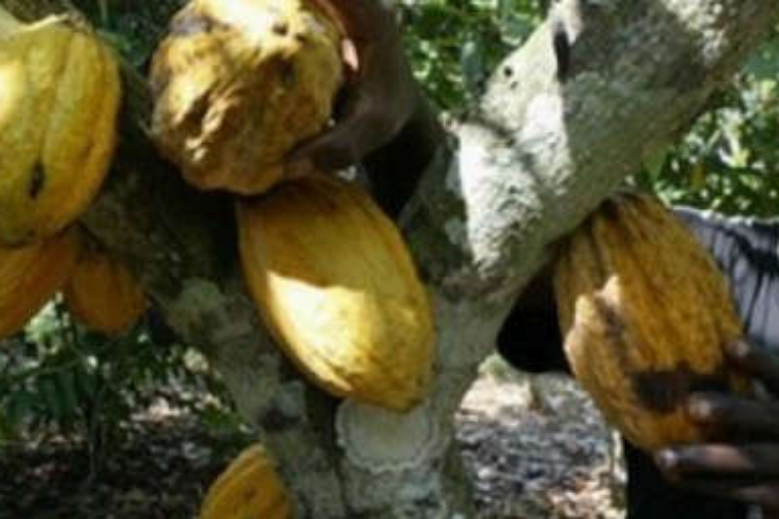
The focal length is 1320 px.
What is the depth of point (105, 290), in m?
1.019
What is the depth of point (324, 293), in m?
0.869
